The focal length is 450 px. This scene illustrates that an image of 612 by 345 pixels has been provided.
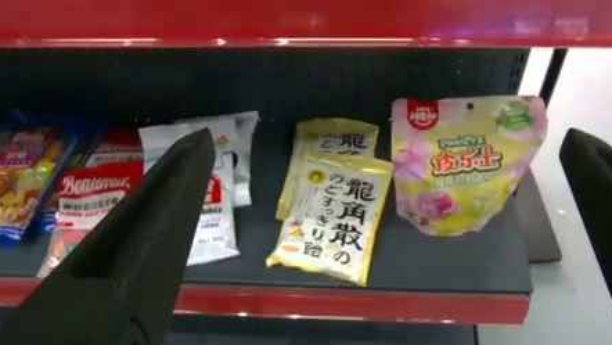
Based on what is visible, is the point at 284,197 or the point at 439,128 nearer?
the point at 439,128

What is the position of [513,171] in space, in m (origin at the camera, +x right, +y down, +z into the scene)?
(0.250, -0.001, 0.524)

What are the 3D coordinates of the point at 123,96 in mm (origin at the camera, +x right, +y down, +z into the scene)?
(-294, -125, 775)

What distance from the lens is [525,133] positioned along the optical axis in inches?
19.07

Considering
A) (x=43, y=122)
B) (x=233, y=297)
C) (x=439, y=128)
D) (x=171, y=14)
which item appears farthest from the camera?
(x=43, y=122)

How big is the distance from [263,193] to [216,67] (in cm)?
20.6

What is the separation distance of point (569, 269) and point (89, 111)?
109.8cm

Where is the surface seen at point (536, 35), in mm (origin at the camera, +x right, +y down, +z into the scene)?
(128, -76, 238)

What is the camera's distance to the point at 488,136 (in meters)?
0.49

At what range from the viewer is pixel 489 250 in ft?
1.93

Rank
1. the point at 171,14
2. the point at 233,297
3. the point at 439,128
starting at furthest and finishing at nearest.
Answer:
the point at 233,297 → the point at 439,128 → the point at 171,14

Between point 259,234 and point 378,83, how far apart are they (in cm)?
28.8

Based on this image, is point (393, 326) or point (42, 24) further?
point (393, 326)

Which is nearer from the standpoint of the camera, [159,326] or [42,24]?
[159,326]

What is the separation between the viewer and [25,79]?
77.4 cm

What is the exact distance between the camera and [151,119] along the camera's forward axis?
811mm

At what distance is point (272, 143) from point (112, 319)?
67.3 centimetres

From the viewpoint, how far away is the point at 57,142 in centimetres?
76.1

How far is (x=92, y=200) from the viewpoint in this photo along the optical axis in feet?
2.19

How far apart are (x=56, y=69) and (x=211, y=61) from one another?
25.3cm

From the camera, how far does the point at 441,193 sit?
1.796 ft

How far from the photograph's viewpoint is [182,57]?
69.8cm

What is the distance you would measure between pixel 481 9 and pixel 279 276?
1.460ft
